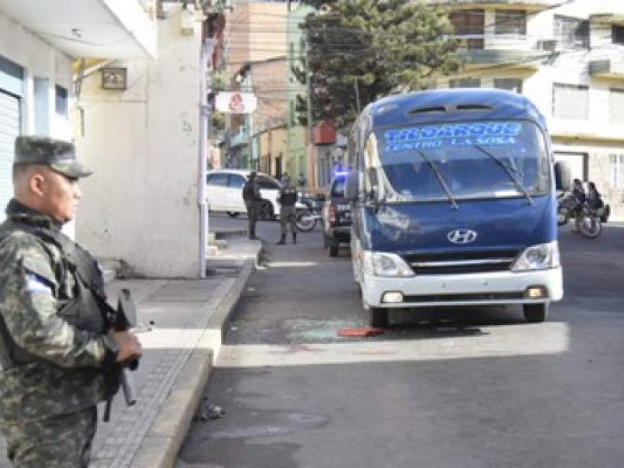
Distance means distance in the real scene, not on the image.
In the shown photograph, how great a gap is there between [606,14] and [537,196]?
39816mm

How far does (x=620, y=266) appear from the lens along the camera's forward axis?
18481mm

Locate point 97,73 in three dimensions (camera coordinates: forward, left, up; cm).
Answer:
(1502, 347, 259)

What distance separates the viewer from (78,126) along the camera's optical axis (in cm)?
1453

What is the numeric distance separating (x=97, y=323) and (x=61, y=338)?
210 mm

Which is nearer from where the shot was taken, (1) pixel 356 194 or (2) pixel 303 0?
(1) pixel 356 194

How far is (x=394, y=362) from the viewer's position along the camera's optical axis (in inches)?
352

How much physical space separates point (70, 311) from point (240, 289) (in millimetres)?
10913

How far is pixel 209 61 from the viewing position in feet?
62.4

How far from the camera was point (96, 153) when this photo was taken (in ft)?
49.5

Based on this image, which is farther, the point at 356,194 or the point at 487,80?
the point at 487,80

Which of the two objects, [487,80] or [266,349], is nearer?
[266,349]

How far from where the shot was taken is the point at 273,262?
66.7ft

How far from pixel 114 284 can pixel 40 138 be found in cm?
1122

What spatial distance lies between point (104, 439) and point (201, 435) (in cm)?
106

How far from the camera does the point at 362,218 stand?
10.7 meters

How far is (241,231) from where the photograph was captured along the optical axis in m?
27.3

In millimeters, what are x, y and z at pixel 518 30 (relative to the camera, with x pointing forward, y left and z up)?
(44884, -9962, 9812)

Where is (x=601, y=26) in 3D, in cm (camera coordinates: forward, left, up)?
(4714, -1462, 1051)

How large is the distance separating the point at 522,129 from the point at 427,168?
48.4 inches

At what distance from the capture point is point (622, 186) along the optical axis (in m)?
47.2

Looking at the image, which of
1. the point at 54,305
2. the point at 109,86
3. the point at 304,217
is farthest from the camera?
the point at 304,217

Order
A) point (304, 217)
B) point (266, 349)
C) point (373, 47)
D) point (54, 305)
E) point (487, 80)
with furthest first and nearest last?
point (487, 80)
point (373, 47)
point (304, 217)
point (266, 349)
point (54, 305)
